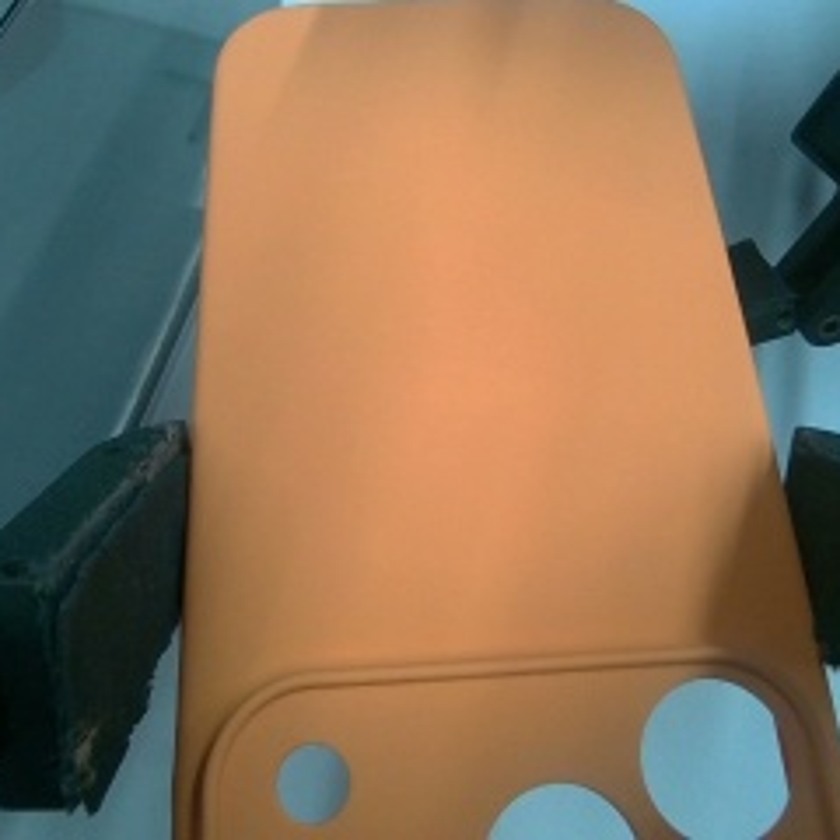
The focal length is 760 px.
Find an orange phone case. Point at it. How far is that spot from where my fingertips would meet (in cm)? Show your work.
Where the fingertips would meet: at (485, 470), depth ≈ 11.4 cm
Orange phone case: at (495, 544), depth ≈ 8.2 cm
Forward = object depth - fingertip depth = 8.2 - 11.4 = -3.2 cm
Right of the fingertips ≈ -0.2 cm
Down from the fingertips ≈ 0.6 cm
Straight-line distance = sqrt(forward^2 + right^2 + down^2) = sqrt((-3.2)^2 + (-0.2)^2 + 0.6^2) = 3.3 cm
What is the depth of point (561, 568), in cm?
8.1
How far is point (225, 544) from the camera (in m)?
0.082
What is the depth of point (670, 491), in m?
0.085
